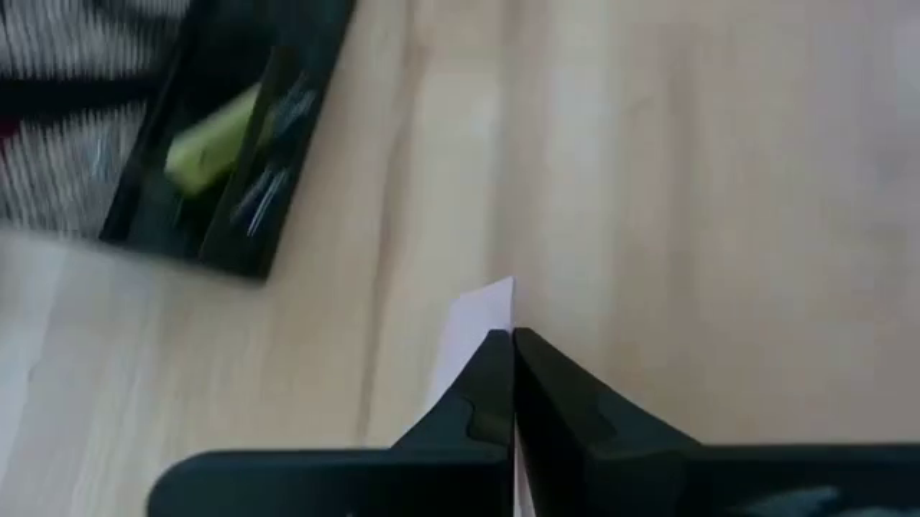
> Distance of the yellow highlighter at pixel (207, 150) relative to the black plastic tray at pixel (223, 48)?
about 5.0 cm
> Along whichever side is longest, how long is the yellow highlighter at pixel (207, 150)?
about 4.3 cm
